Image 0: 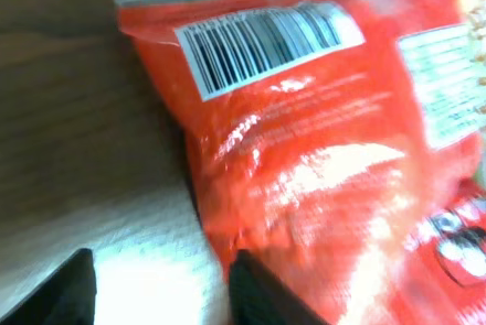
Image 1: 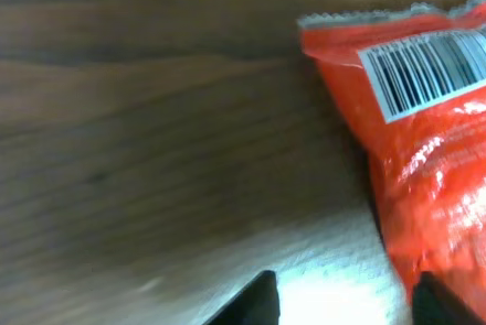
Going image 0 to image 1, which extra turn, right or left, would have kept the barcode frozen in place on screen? right
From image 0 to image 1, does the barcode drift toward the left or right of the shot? right
